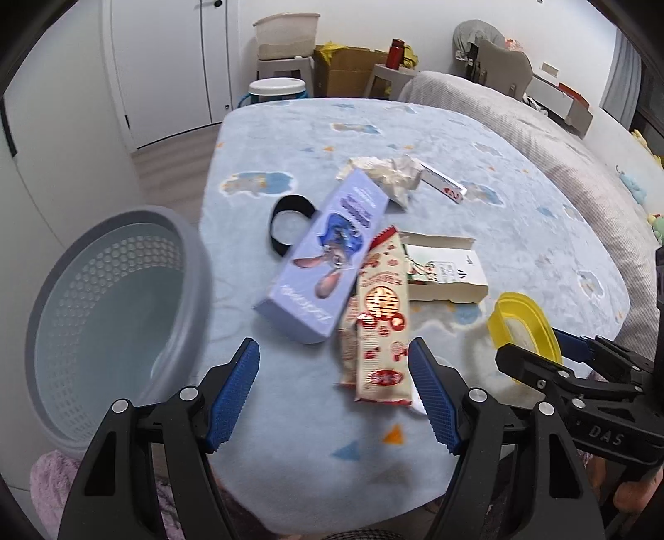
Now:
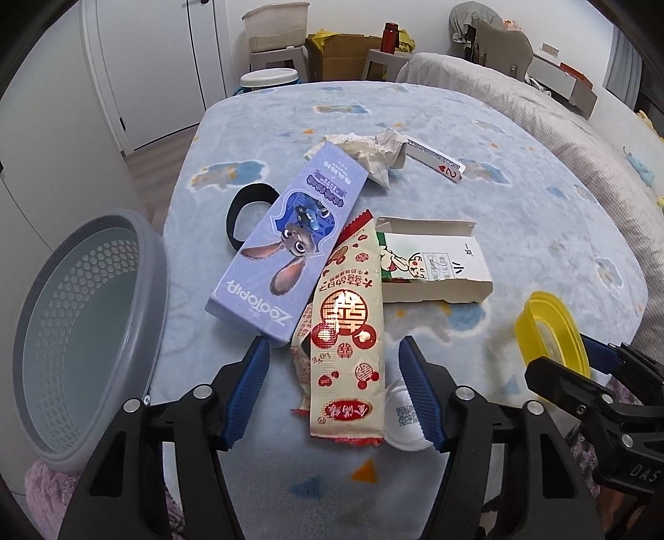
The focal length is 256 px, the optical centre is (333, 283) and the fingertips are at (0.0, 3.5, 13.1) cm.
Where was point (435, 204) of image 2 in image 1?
[441, 222]
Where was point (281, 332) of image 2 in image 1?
[324, 329]
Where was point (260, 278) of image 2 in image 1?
[307, 283]
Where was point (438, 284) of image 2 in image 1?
[447, 286]
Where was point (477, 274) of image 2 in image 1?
[477, 280]
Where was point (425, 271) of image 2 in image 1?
[437, 276]
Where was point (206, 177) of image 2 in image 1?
[237, 183]
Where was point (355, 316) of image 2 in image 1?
[390, 306]
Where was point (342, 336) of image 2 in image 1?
[382, 321]
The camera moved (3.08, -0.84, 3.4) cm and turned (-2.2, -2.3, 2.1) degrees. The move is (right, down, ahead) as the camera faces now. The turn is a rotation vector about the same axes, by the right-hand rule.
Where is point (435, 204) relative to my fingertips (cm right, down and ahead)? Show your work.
Same point in image 1: (441, 222)
Lens distortion: too large to triangulate
Depth by eye ≈ 21.4 cm
Right of the camera ≈ 9.3 cm
Down from the camera ≈ -7.3 cm
From the fingertips = (right, down, depth) − fingertips = (9.3, -7.3, 21.4) − (0.0, 3.5, 13.1) = (9.3, -10.8, 8.3) cm
Between the fingers? no
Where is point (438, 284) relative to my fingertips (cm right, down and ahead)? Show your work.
Same point in image 1: (447, 286)
Lens distortion: too large to triangulate
Depth by eye ≈ 14.1 cm
Right of the camera ≈ 6.1 cm
Down from the camera ≈ 0.1 cm
From the fingertips = (right, down, depth) − fingertips = (6.1, 0.1, 14.1) − (0.0, 3.5, 13.1) = (6.1, -3.4, 1.0) cm
Between the fingers? no
